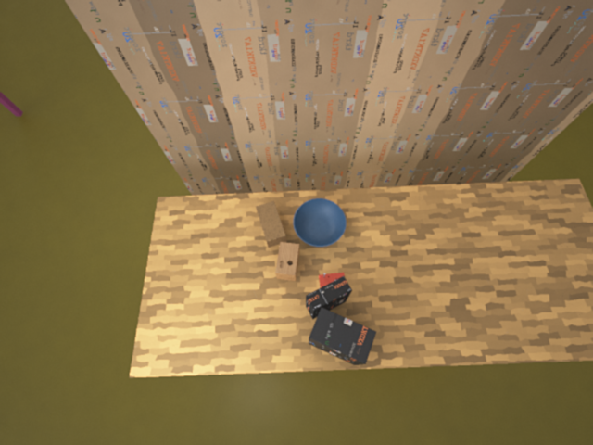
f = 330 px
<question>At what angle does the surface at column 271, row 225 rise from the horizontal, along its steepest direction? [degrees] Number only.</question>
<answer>0</answer>
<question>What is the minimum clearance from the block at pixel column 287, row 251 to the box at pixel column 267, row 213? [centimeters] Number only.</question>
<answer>1.8</answer>
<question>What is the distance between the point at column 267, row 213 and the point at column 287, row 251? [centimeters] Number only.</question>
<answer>14.5</answer>
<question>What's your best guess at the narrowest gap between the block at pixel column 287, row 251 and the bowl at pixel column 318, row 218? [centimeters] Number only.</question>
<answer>1.9</answer>
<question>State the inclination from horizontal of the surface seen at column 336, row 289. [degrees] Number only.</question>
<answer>0</answer>
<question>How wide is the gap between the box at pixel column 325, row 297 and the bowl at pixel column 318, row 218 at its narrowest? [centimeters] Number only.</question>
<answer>12.3</answer>
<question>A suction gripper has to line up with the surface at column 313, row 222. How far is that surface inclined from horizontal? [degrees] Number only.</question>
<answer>2</answer>
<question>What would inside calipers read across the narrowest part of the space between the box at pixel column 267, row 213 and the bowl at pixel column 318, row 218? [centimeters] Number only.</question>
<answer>3.1</answer>
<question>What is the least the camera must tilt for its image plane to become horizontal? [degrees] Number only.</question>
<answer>24</answer>
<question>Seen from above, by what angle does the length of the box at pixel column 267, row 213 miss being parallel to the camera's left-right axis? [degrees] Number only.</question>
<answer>72</answer>
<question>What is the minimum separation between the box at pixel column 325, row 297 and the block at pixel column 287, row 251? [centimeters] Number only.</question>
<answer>8.0</answer>
